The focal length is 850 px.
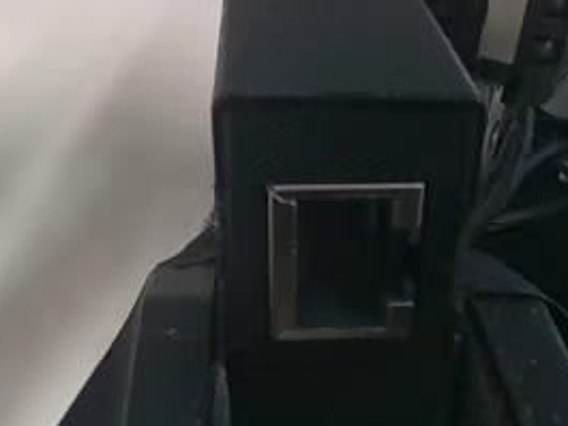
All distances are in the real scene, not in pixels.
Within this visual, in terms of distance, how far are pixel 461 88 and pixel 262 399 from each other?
31 mm

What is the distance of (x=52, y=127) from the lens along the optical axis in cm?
29.0

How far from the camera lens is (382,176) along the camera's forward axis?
0.221 feet

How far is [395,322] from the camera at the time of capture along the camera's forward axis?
2.83 inches

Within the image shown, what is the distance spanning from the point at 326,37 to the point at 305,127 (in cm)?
1.4

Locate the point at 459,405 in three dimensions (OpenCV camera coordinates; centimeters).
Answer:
(1.6, 1.7, 7.6)

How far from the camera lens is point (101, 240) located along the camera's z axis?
26.8 centimetres

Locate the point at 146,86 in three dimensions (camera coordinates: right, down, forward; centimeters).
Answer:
(-5.9, -5.4, 36.0)

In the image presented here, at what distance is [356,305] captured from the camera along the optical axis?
71 mm

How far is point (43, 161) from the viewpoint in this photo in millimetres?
274

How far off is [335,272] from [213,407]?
0.015 metres

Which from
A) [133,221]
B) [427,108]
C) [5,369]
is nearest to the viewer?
[427,108]

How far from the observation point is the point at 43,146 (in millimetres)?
279

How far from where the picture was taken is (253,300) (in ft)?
0.232

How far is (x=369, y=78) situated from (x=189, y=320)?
0.027 metres

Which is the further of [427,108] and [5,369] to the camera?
[5,369]

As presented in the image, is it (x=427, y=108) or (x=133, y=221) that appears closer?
(x=427, y=108)

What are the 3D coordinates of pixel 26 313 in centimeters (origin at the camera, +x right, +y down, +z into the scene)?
(-6.9, 2.7, 22.5)

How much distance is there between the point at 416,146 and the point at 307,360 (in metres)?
0.021

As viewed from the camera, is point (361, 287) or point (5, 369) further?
point (5, 369)

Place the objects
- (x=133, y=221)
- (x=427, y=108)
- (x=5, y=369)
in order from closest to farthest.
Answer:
1. (x=427, y=108)
2. (x=5, y=369)
3. (x=133, y=221)

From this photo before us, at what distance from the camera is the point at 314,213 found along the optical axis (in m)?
0.068
